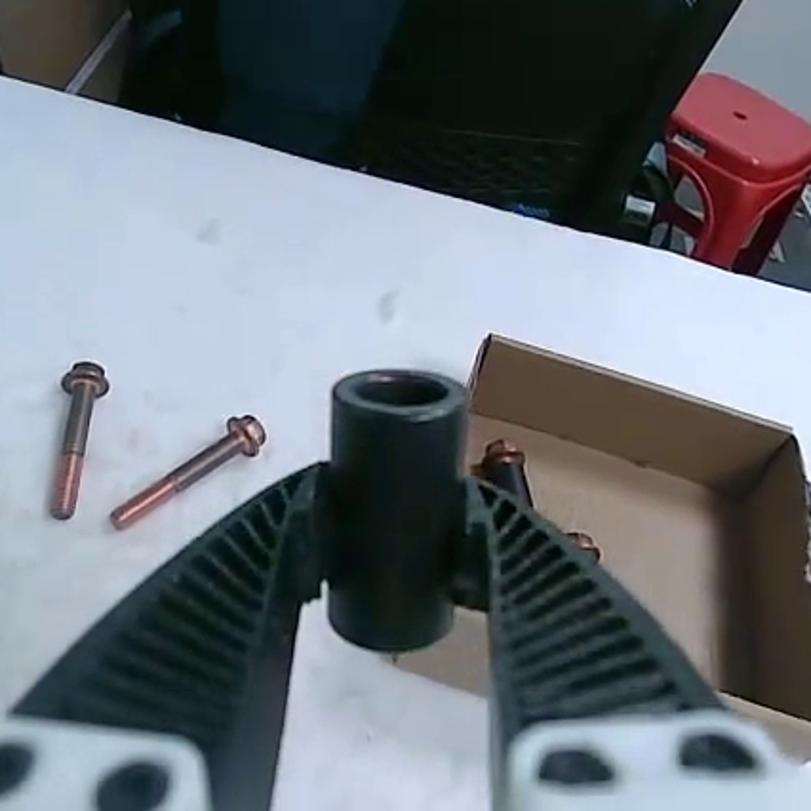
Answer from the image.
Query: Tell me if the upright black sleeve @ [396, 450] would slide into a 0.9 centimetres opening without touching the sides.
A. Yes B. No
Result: B
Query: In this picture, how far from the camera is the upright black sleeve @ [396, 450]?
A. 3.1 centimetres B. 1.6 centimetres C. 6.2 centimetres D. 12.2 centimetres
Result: D
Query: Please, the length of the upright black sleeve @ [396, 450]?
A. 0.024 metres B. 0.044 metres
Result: B
